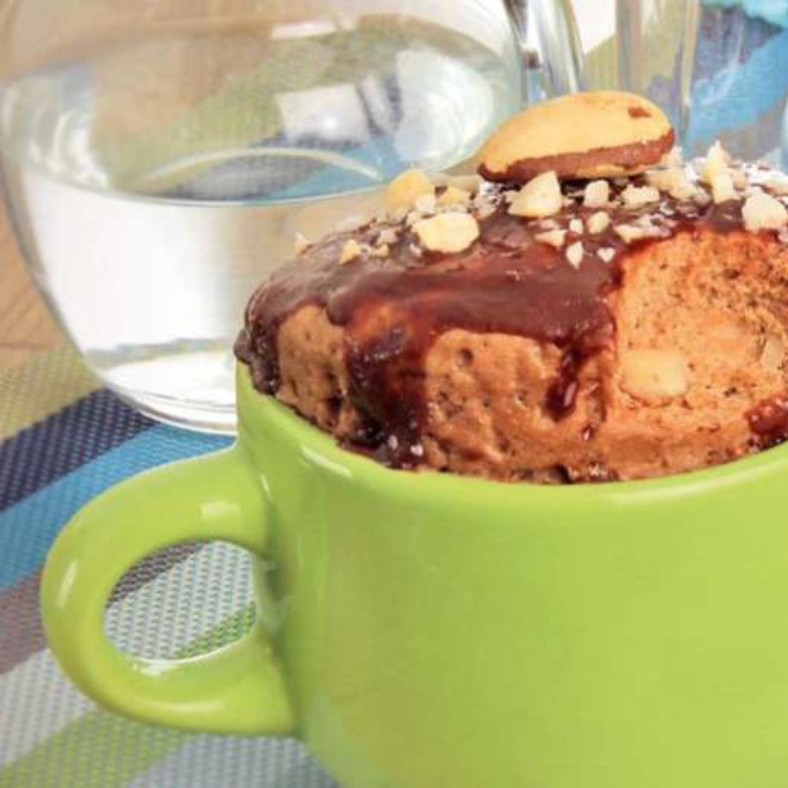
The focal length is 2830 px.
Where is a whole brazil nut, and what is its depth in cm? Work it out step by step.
Location: (579, 139)
Opposite edges: (480, 153), (669, 125)
Size in pixels = sqrt((669 - 480)^2 + (153 - 125)^2) = 191 px
Real size ≈ 3.1 cm
Depth = focal length * real size / size in pixels = 2830 * 3.1 / 191 = 45.9 cm
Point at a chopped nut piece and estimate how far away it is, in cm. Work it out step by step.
Location: (654, 374)
Opposite edges: (620, 370), (687, 379)
Size in pixels = sqrt((687 - 620)^2 + (379 - 370)^2) = 68 px
Real size ≈ 1.0 cm
Depth = focal length * real size / size in pixels = 2830 * 1.0 / 68 = 41.6 cm
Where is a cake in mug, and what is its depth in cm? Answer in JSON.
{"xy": [576, 307], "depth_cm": 42.2}
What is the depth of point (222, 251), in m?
0.592
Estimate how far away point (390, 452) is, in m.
0.423
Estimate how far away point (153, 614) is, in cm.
53.3
